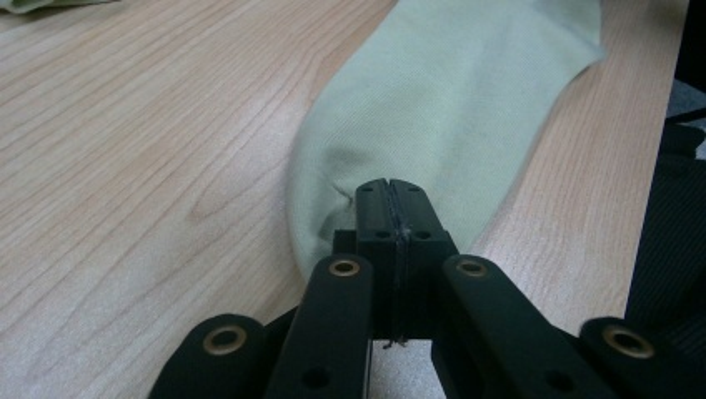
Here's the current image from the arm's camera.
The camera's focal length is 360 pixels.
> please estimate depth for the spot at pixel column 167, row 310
Around 0.093 meters.
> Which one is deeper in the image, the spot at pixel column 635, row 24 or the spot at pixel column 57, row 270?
The spot at pixel column 635, row 24.
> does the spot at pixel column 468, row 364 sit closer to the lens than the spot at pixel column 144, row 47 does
Yes.
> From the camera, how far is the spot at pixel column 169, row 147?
Around 0.116 meters.
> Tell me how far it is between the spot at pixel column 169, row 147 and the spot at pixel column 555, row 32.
Around 0.178 meters.
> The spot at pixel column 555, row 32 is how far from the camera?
Around 0.172 meters.
